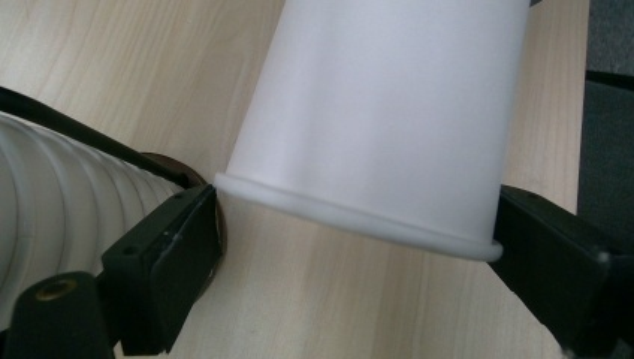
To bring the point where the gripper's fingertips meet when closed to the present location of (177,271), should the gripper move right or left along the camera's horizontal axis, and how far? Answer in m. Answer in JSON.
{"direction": "left", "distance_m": 0.040}

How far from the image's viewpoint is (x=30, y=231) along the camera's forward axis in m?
0.088

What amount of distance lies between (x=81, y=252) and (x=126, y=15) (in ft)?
0.702

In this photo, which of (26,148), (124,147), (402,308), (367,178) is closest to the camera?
(367,178)

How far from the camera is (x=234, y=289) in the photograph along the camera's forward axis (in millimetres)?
200

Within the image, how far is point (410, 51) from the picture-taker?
0.065 metres

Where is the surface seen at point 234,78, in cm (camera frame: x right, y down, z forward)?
(-5.9, -7.2, 22.9)

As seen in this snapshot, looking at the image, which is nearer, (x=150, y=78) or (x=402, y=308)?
(x=402, y=308)

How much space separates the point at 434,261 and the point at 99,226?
0.571ft

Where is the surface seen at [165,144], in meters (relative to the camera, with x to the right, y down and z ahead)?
(-0.104, -0.024, 0.221)

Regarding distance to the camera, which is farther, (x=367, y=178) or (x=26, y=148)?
(x=26, y=148)

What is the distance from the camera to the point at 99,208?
11.4 cm

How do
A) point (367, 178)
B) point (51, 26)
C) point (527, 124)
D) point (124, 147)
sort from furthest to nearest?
1. point (51, 26)
2. point (527, 124)
3. point (124, 147)
4. point (367, 178)

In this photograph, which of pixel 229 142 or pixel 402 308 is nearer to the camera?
pixel 402 308

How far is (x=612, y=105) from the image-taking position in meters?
0.290

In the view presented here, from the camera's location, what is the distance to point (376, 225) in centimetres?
6.0

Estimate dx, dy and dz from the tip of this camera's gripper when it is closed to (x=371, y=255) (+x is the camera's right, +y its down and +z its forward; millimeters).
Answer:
(24, 39, 87)

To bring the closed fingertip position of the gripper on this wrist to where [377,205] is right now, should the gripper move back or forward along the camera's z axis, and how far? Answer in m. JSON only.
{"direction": "back", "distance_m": 0.052}

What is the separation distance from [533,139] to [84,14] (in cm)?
33.6

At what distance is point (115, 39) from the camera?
0.240 metres

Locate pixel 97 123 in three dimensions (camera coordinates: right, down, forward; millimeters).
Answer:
(-154, -39, 226)

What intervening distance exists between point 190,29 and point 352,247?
19.6 centimetres

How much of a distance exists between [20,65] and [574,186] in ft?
1.291

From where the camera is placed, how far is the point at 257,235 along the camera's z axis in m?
0.206

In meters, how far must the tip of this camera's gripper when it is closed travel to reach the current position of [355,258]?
0.097

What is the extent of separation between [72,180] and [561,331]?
0.463 ft

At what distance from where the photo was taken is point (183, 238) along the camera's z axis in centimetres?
7.3
